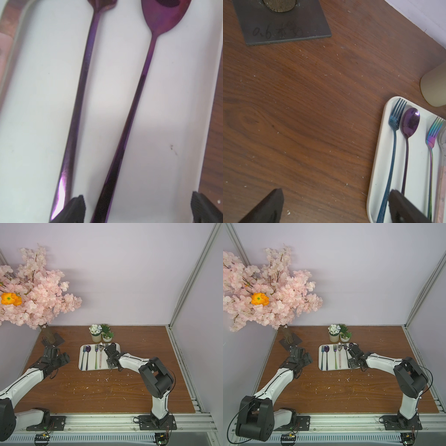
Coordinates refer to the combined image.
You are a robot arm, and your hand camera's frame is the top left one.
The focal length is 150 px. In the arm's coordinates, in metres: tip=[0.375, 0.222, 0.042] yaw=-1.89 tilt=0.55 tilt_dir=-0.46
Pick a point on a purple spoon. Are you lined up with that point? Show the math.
Purple spoon: pixel (134, 107)
Where the gripper would land: (132, 195)
Error right in the image ≈ 0.001 m
Error up in the image ≈ 0.061 m
Image right, in the arm's axes = (cos(yaw), sin(yaw)) = (cos(-1.89), sin(-1.89)) = (-0.314, -0.949)
Image up, in the arm's axes = (-sin(yaw), cos(yaw)) = (0.949, -0.314)
Move = error right × image right + error up × image up = 0.001 × (-0.314, -0.949) + 0.061 × (0.949, -0.314) = (0.058, -0.020) m
Target = tip + move = (0.375, 0.222) + (0.058, -0.020) = (0.433, 0.202) m
Distance to move = √(0.058² + (-0.020)²) = 0.061 m
Lined up (within 0.02 m)? 0.061 ≥ 0.02, so no
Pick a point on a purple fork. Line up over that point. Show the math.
Purple fork: pixel (80, 91)
Where the gripper would land: (132, 195)
Error right in the image ≈ -0.039 m
Error up in the image ≈ 0.071 m
Image right, in the arm's axes = (cos(yaw), sin(yaw)) = (cos(-1.89), sin(-1.89)) = (-0.314, -0.949)
Image up, in the arm's axes = (-sin(yaw), cos(yaw)) = (0.949, -0.314)
Move = error right × image right + error up × image up = -0.039 × (-0.314, -0.949) + 0.071 × (0.949, -0.314) = (0.080, 0.015) m
Target = tip + move = (0.375, 0.222) + (0.080, 0.015) = (0.455, 0.237) m
Distance to move = √(0.080² + 0.015²) = 0.081 m
Lined up to begin with (within 0.02 m)? 0.081 ≥ 0.02, so no
